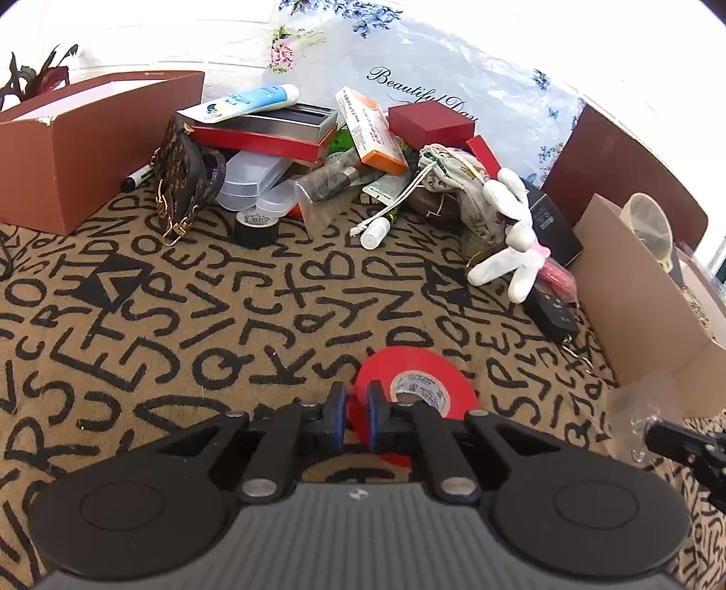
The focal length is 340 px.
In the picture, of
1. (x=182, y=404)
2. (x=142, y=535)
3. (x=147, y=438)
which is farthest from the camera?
(x=182, y=404)

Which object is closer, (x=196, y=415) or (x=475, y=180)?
(x=196, y=415)

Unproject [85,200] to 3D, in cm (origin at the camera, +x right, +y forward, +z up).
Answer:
(-24.0, 21.4, 9.5)

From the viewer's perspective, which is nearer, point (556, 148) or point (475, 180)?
point (475, 180)

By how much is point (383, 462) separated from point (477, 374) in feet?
0.332

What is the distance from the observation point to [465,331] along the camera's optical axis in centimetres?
25.4

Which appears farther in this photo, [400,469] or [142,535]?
[400,469]

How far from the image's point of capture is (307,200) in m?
0.283

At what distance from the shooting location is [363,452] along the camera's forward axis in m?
0.161

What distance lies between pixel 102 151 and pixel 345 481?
32.0 cm

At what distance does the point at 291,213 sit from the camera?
0.985ft

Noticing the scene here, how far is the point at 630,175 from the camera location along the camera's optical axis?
0.430 m

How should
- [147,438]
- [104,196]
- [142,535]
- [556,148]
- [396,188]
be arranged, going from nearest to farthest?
[142,535]
[147,438]
[104,196]
[396,188]
[556,148]

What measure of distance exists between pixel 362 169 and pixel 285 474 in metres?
0.338

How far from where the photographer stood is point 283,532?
1.84 inches

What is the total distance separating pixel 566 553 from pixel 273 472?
5.9 cm

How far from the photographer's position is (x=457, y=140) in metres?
0.320

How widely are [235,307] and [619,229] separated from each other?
40.5 cm

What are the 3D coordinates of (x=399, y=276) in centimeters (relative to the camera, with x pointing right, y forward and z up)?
(3.5, 28.6, 2.6)

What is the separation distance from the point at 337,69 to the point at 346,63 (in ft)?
0.050

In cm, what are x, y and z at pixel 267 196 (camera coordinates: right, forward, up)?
(-7.5, 26.3, 9.2)

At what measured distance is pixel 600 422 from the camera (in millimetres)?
218

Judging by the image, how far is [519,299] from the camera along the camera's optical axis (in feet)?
0.875
